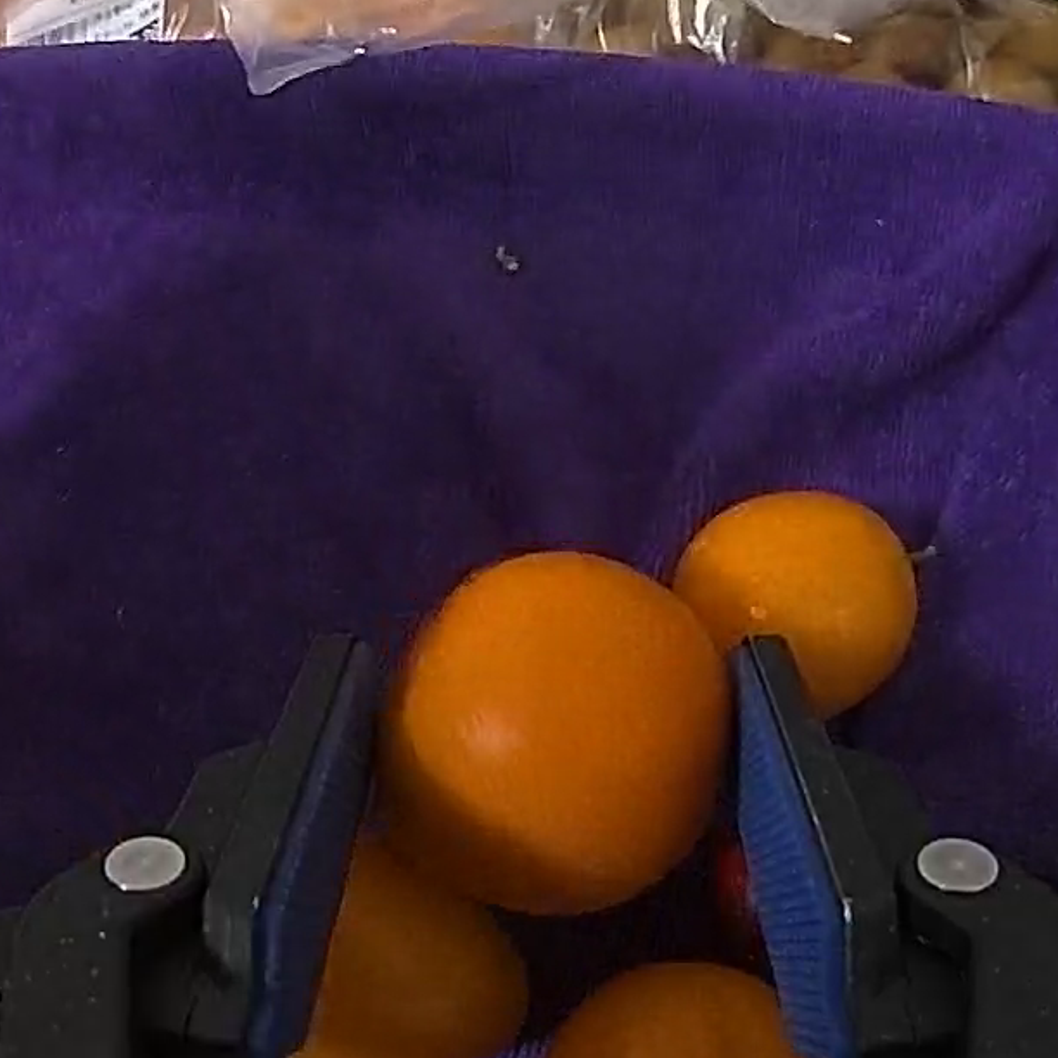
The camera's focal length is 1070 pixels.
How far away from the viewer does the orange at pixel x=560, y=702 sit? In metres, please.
0.100
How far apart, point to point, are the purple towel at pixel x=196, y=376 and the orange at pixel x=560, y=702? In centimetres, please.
11.9
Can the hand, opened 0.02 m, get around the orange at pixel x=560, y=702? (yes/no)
No
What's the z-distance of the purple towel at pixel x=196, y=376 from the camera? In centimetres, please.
19.2
